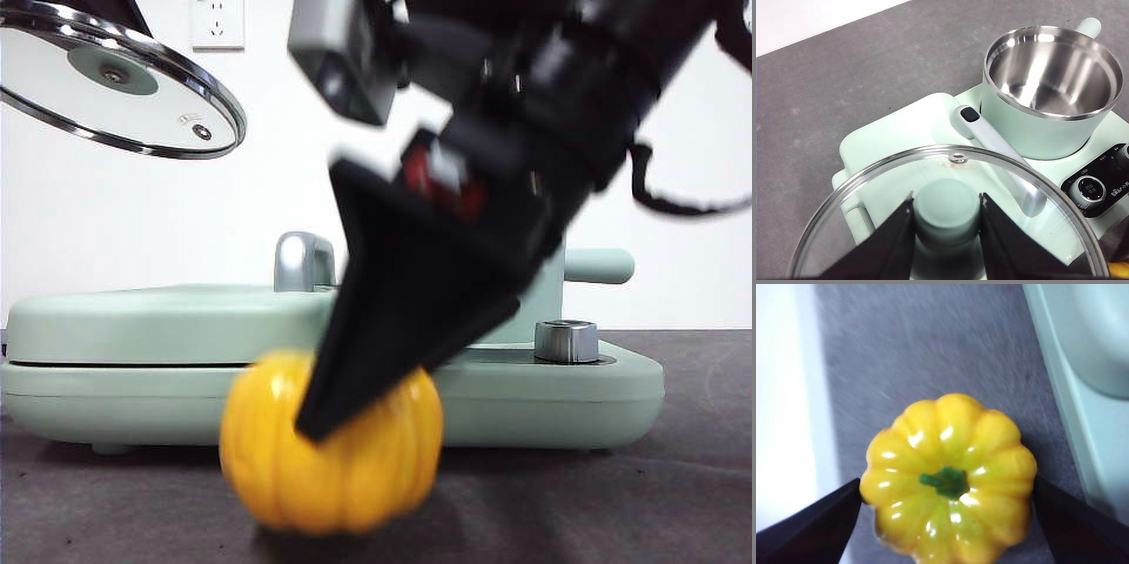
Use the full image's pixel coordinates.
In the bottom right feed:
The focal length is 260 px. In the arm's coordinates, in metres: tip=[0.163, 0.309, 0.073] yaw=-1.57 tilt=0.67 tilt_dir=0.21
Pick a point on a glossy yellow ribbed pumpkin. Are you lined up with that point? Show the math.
Glossy yellow ribbed pumpkin: at (948, 482)
Where the gripper would land if lowered straight down: (949, 486)
Gap right in the picture ≈ 0.003 m
Gap up in the picture ≈ 0.000 m
Picture right, in the arm's axes = (cos(yaw), sin(yaw)) = (cos(-1.57), sin(-1.57)) = (0.001, -1.000)
Picture up, in the arm's axes = (-sin(yaw), cos(yaw)) = (1.000, 0.001)
Move = gap right × picture right + gap up × picture up = 0.003 × (0.001, -1.000) + 0.000 × (1.000, 0.001) = (0.000, -0.003) m
Target = tip + move = (0.163, 0.309) + (0.000, -0.003) = (0.163, 0.306) m
Distance to move = √(0.000² + (-0.003)²) = 0.003 m
Lined up (within 0.02 m)? 0.003 < 0.02, so yes
